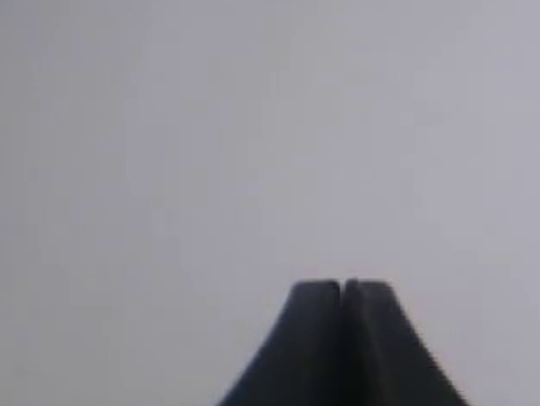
depth to the surface at <413, 258>:
652 mm
lens-to-surface at <521, 332> distance:
661 mm
range to the surface at <0, 190>:
643 mm
distance camera to the surface at <190, 277>:
663 mm
the surface at <57, 192> distance from lens:
644 mm
spatial distance the surface at <0, 190> to the surface at <190, 277>:
152 mm
the surface at <26, 258> distance to camera:
657 mm
distance camera to the surface at <219, 320>:
673 mm
